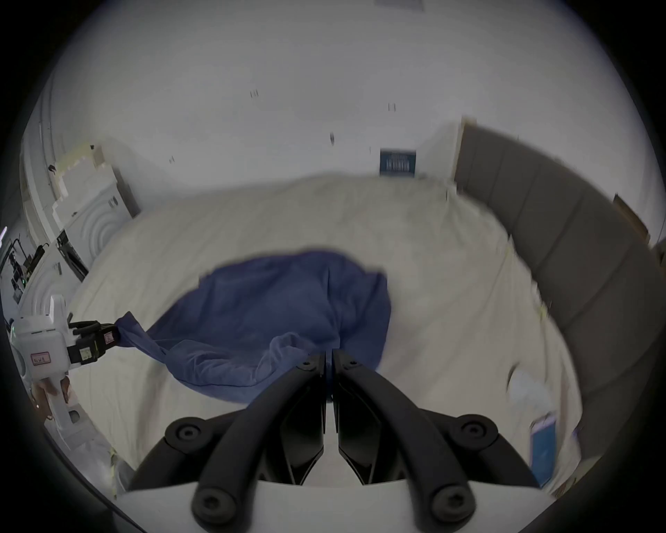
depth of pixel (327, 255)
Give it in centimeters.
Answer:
The camera is 43.4 cm from pixel (327, 255).
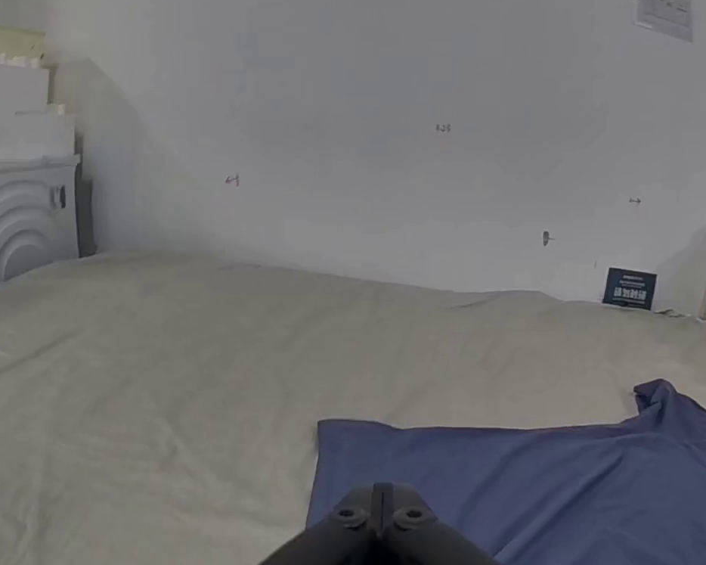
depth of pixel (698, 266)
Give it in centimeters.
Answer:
The camera is 108.4 cm from pixel (698, 266).
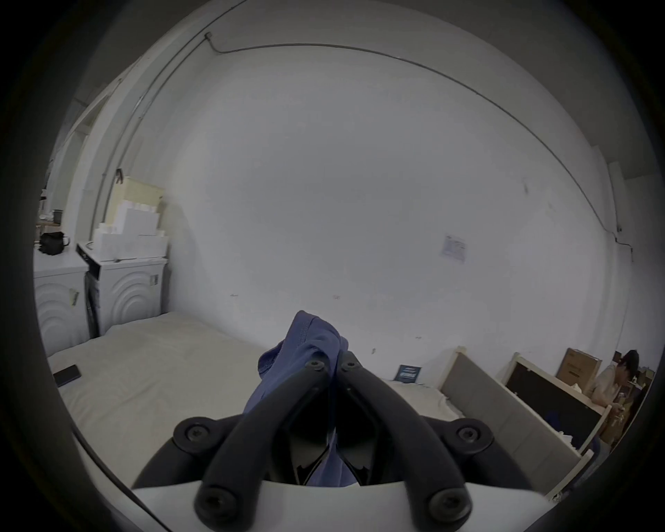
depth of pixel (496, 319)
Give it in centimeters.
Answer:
The camera is 116.6 cm from pixel (496, 319).
